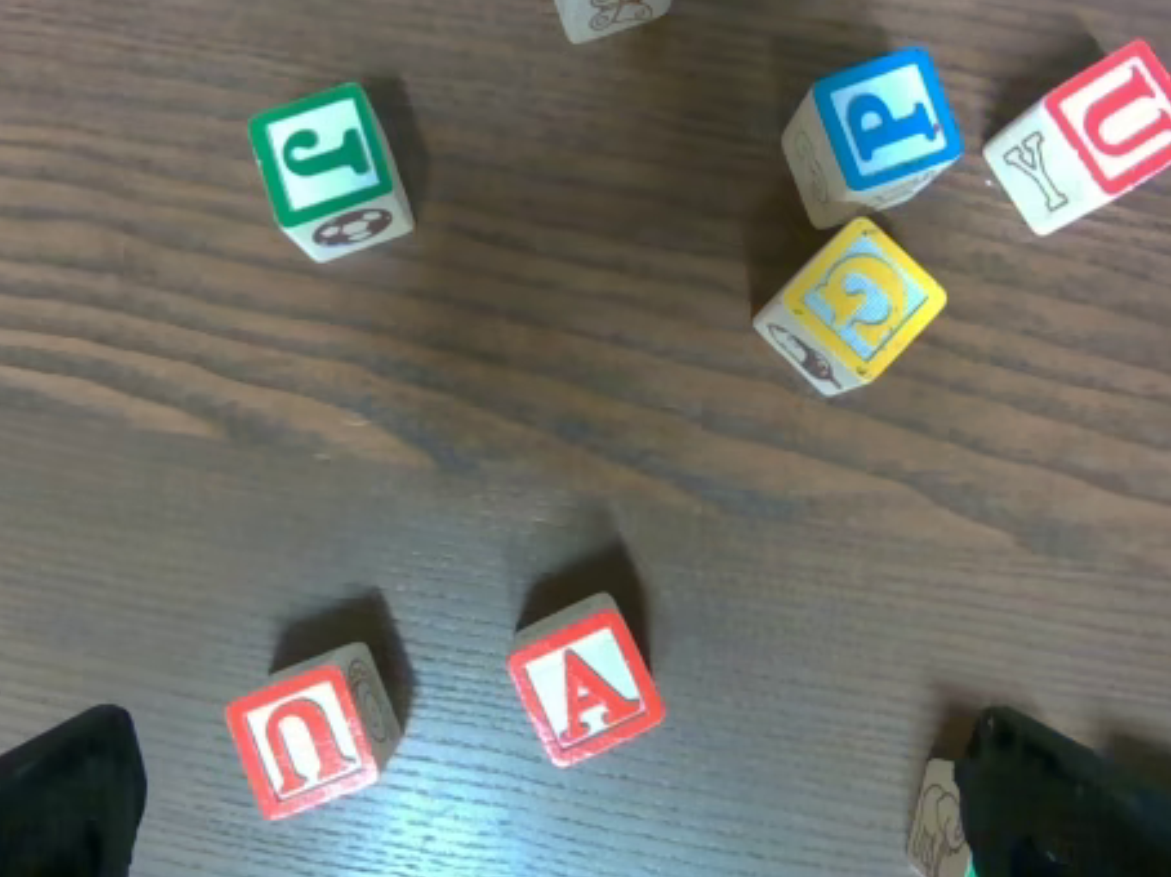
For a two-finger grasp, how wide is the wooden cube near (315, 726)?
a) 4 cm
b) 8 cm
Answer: a
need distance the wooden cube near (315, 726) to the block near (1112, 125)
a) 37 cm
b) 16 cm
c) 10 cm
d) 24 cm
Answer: d
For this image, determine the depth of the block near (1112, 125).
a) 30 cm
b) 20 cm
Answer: b
